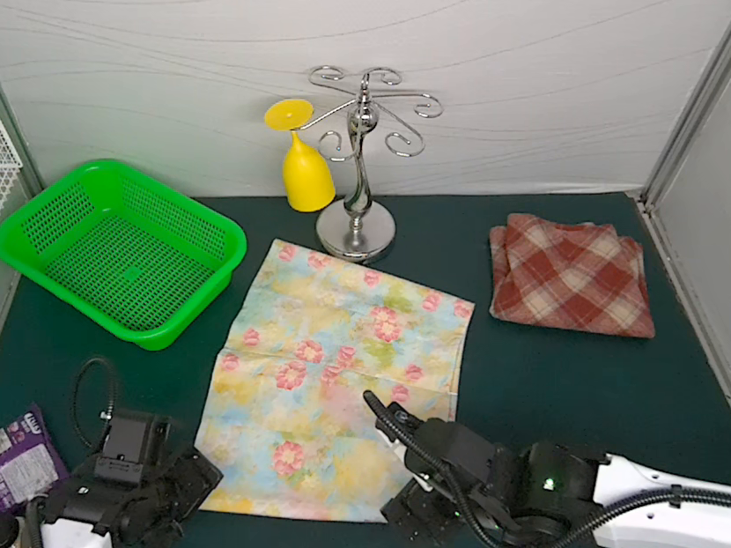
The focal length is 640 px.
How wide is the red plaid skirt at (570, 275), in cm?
26.2
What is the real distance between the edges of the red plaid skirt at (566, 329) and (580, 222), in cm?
21.4
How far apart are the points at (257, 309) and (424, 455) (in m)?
0.549
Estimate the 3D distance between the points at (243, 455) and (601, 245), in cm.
69.9
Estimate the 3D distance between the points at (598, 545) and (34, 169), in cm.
109.2
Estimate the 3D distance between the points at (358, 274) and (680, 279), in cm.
59.5
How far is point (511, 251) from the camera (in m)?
1.107
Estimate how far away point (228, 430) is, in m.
0.930
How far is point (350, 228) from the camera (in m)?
1.172
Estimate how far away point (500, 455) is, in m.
0.595
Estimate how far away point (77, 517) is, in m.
0.580
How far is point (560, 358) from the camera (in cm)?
102.7
